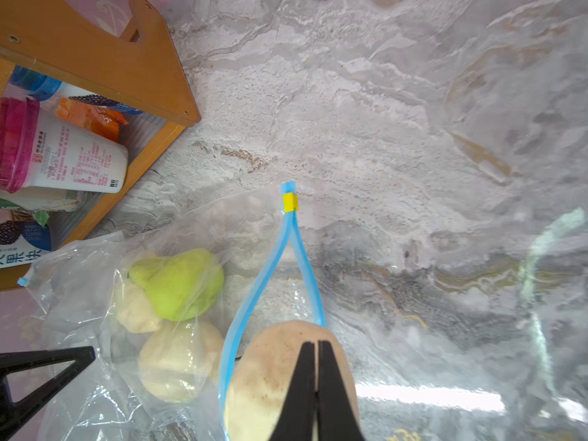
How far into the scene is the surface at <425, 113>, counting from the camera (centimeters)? The z-distance from the camera to the surface at <425, 113> is 19.0cm.
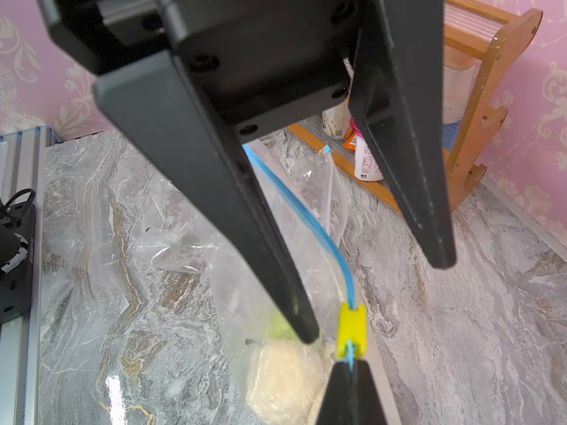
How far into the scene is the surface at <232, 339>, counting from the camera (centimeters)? The z-distance from the camera to the surface at <232, 339> is 43.9cm.
